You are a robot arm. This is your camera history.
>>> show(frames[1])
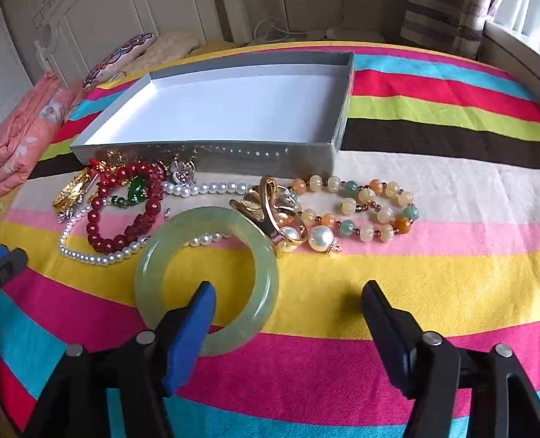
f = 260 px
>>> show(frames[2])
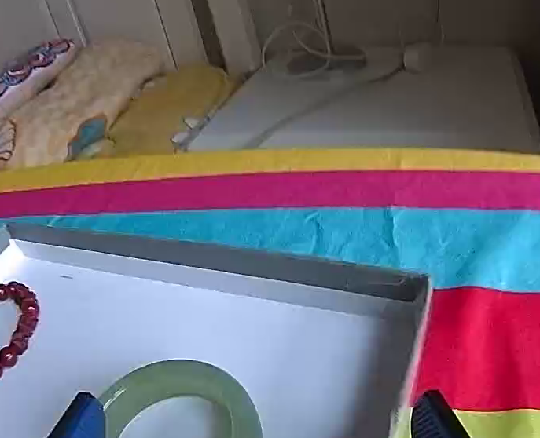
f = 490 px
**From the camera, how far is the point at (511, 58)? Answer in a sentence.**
Seen from the camera, the point at (511, 58) lies at a depth of 78.4 cm.

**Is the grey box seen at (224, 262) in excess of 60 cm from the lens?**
no

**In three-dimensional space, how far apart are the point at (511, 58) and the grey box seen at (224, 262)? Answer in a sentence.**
The vector from the point at (511, 58) to the grey box seen at (224, 262) has a length of 78.7 cm.

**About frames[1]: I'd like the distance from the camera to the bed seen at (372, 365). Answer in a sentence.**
Seen from the camera, the bed seen at (372, 365) lies at a depth of 10.0 cm.

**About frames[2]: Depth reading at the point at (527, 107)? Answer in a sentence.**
Relative to the camera, the point at (527, 107) sits at a depth of 63.6 cm.

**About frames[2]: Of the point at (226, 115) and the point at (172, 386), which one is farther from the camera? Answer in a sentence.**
Comparing the point at (226, 115) and the point at (172, 386), the more distant object is the point at (226, 115).

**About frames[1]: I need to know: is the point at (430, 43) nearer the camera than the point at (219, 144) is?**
no

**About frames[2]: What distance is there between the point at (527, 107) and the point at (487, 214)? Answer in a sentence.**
The actual distance between the point at (527, 107) and the point at (487, 214) is close to 48.5 cm.

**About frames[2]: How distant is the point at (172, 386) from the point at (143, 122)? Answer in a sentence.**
Going straight from the point at (143, 122) to the point at (172, 386) covers 75.7 cm.

